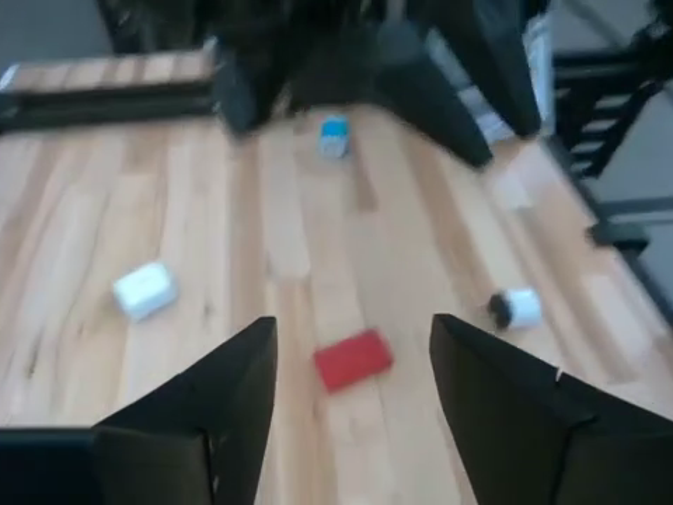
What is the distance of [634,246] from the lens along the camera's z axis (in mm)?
490

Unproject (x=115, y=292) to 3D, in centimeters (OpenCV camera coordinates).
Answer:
(-20.6, 3.7, 41.2)

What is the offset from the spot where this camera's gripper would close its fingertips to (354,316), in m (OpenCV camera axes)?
(0.010, 0.040, 0.320)

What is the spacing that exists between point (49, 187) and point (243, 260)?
0.913ft

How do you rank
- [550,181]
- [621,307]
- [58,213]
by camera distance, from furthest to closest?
[550,181], [58,213], [621,307]

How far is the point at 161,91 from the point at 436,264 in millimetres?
472

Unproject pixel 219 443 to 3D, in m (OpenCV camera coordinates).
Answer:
(-0.016, 0.026, 0.061)

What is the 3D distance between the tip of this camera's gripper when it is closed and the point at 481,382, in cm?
3.5

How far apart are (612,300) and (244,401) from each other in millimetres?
468

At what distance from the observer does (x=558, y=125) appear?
73.6 cm

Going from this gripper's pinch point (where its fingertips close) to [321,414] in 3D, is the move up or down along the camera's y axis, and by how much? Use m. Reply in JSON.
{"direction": "down", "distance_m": 0.112}

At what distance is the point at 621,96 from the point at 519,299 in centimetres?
49.6

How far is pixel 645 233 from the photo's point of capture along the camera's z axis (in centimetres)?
49.2

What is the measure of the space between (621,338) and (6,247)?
628mm

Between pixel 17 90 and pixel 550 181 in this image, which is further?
pixel 17 90

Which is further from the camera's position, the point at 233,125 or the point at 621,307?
the point at 621,307

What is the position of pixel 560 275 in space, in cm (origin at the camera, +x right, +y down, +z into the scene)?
(22.4, 2.3, 46.4)

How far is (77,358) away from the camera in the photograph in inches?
15.56

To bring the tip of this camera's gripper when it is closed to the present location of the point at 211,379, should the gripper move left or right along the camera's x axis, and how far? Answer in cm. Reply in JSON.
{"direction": "left", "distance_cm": 2.5}

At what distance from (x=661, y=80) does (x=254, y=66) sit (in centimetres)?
75.8

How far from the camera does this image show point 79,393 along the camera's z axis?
1.228ft

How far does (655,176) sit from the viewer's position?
6.339 feet

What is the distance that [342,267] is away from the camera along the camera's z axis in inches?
18.45

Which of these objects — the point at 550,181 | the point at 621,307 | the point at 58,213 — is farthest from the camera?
the point at 550,181

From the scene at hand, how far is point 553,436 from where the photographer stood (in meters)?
0.062

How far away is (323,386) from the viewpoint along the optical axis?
15.12 inches
